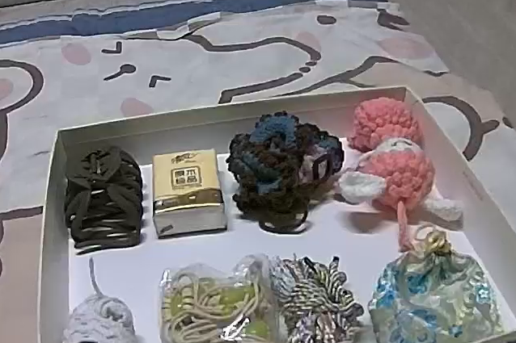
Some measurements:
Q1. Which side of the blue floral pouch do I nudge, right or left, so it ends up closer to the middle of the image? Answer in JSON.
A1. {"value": "right"}

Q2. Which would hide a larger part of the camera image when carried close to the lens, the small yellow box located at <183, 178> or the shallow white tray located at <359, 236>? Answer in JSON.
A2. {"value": "the shallow white tray"}

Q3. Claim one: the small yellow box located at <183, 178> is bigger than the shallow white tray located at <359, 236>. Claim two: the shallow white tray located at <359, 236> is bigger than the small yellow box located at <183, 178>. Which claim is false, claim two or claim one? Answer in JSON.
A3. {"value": "claim one"}

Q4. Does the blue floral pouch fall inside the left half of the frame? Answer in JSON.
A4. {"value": "no"}

